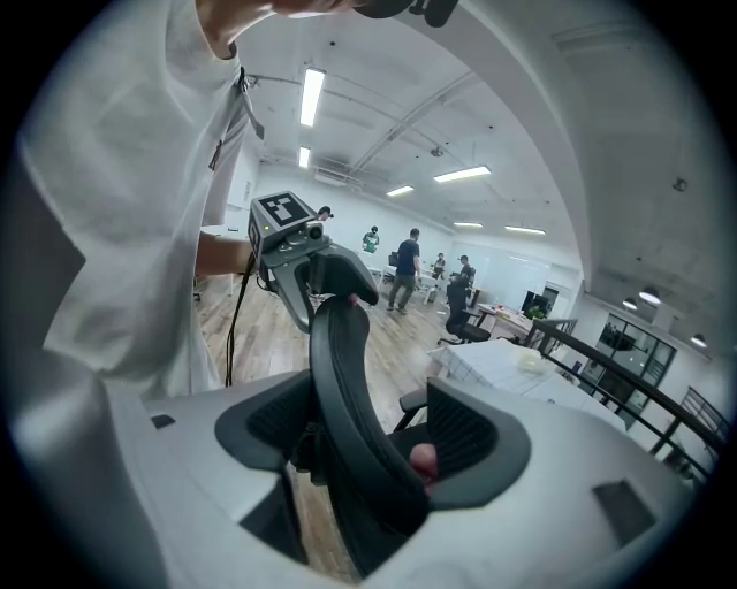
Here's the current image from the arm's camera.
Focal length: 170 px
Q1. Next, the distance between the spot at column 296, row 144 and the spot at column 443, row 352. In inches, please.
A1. Looks like 243.4 in.

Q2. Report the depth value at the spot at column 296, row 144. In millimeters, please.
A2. Roughly 4024 mm from the viewpoint.

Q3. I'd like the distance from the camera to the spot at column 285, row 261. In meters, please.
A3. Maybe 0.186 m.

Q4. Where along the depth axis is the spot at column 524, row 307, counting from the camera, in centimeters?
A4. About 339.9 cm.

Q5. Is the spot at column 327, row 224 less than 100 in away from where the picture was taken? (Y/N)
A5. N

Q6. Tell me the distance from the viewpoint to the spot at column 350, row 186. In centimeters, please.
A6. Approximately 582.0 cm.

